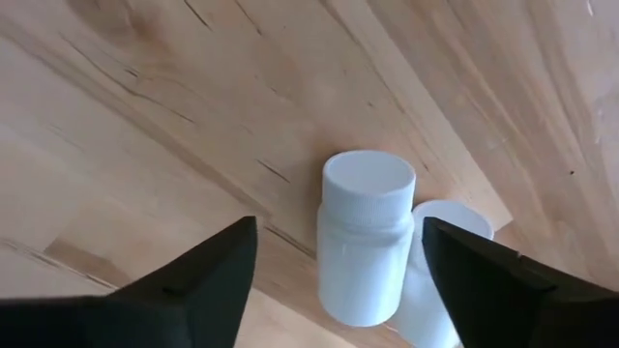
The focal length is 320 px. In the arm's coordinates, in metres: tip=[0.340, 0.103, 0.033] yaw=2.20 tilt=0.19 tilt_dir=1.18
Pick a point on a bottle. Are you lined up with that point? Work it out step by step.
Bottle: pixel (366, 222)
Where the gripper would land: (341, 213)
Gap right in the image ≈ 0.008 m
Gap up in the image ≈ -0.002 m
Image right, in the arm's axes = (cos(yaw), sin(yaw)) = (cos(2.20), sin(2.20)) = (-0.589, 0.808)
Image up, in the arm's axes = (-sin(yaw), cos(yaw)) = (-0.808, -0.589)
Move = gap right * image right + gap up * image up = 0.008 * (-0.589, 0.808) + (-0.002) * (-0.808, -0.589) = (-0.003, 0.008) m
Target = tip + move = (0.340, 0.103) + (-0.003, 0.008) = (0.337, 0.111) m
Distance to move = sqrt((-0.003)^2 + 0.008^2) = 0.009 m
Lined up (within 0.02 m)? 0.009 < 0.02, so yes
